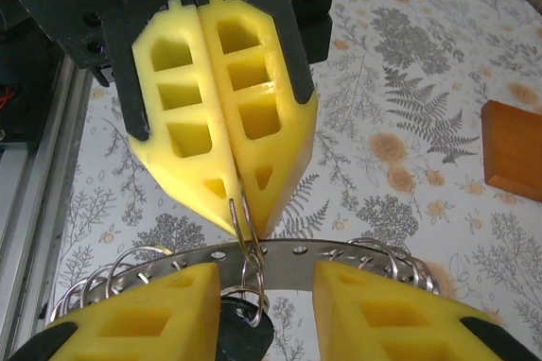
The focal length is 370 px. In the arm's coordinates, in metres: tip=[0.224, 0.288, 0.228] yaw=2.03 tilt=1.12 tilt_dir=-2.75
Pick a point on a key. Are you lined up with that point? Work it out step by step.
Key: pixel (246, 340)
Where the gripper would land if lowered straight down: (260, 294)
Offset right in the picture ≈ -0.002 m
Offset up in the picture ≈ -0.008 m
Picture right, in the arm's axes = (cos(yaw), sin(yaw)) = (cos(2.03), sin(2.03)) = (-0.443, 0.896)
Picture up, in the arm's axes = (-sin(yaw), cos(yaw)) = (-0.896, -0.443)
Move = offset right · picture right + offset up · picture up = -0.002 · (-0.443, 0.896) + (-0.008) · (-0.896, -0.443) = (0.008, 0.002) m
Goal = tip + move = (0.224, 0.288) + (0.008, 0.002) = (0.232, 0.290) m
Distance to move = √(0.008² + 0.002²) = 0.008 m
Lined up (within 0.02 m)? 0.008 < 0.02, so yes
